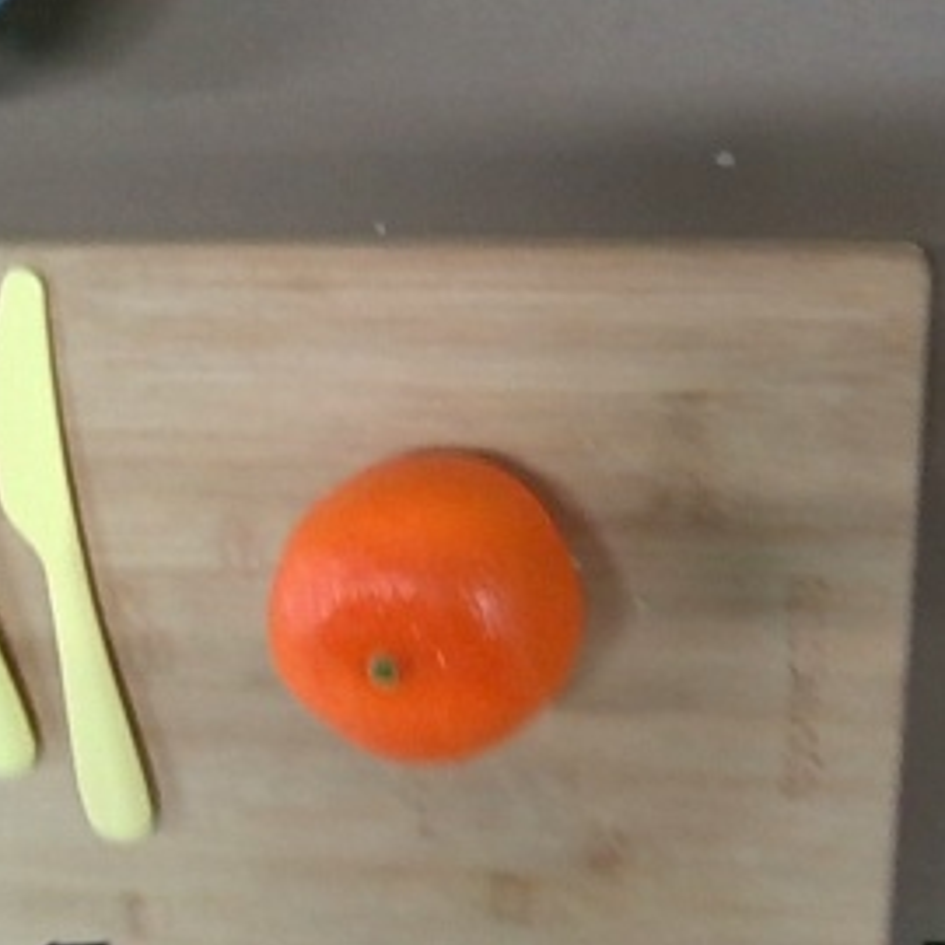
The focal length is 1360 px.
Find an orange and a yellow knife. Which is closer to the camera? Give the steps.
Orange: pixel (428, 603), depth ~ 30.7 cm
Yellow knife: pixel (22, 376), depth ~ 35.8 cm
Compare the depths: 30.7 < 35.8
Closer: orange
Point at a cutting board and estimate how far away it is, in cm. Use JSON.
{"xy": [670, 855], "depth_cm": 39.1}
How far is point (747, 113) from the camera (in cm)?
32.4
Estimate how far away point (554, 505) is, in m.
0.355
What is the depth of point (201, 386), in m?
0.356
